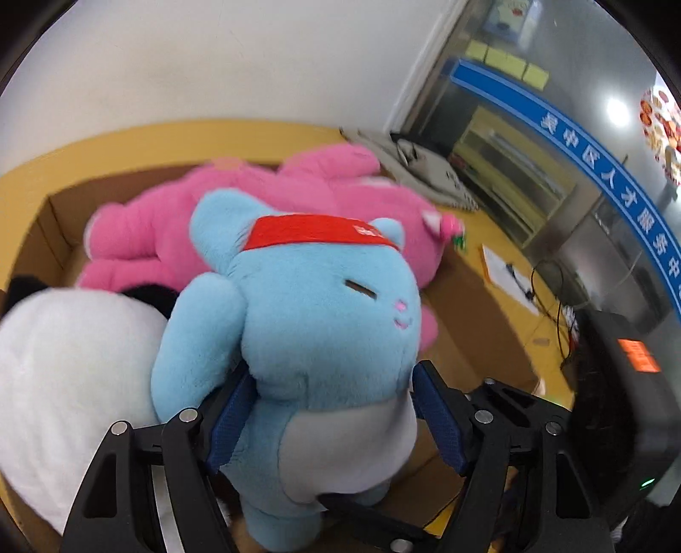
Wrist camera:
1. How far from the camera would you say the surface at (x=533, y=236) is?
1) 173.2 cm 2) 103.5 cm 3) 61.9 cm
3
2. Is the surface at (x=193, y=201) more distant from the camera than 20 cm?
1) No 2) Yes
1
3. Depth reading at the surface at (x=344, y=429)?
1) 36.0 cm 2) 70.4 cm 3) 9.4 cm 4) 18.4 cm
3
4. Would you say the surface at (x=138, y=136) or the surface at (x=170, y=118) is farther from the camera?
1) the surface at (x=170, y=118) 2) the surface at (x=138, y=136)
1
5. I need to know which of the surface at (x=242, y=457) and the surface at (x=544, y=192) is farther from the camera.
1) the surface at (x=242, y=457) 2) the surface at (x=544, y=192)
2
6. How long would a straight line from the surface at (x=193, y=201) to the surface at (x=544, y=192) be?
1) 37.2 cm 2) 24.6 cm 3) 85.1 cm 4) 56.2 cm
3
7. Based on this photo, what's the distance between the surface at (x=170, y=118) and the surface at (x=344, y=429)?
1) 104.8 cm 2) 73.7 cm
2
